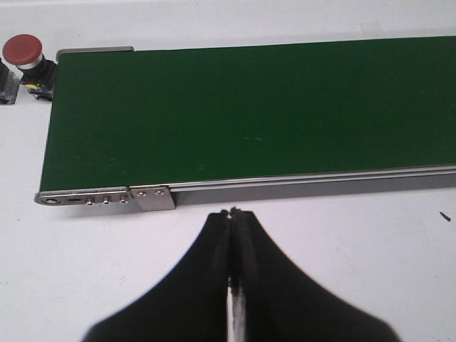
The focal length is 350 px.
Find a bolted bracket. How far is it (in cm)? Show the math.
Location: (152, 199)
Edges: (134, 198), (172, 198)
Span in the image = 172 - 134 = 38 px
True span: about 3.5 cm
Depth = focal length * true span / span in the image = 350 * 3.5 / 38 = 32.2 cm
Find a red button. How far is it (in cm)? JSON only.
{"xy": [23, 49], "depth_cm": 35.7}
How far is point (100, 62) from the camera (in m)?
0.360
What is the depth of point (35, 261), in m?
0.344
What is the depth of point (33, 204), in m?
0.367
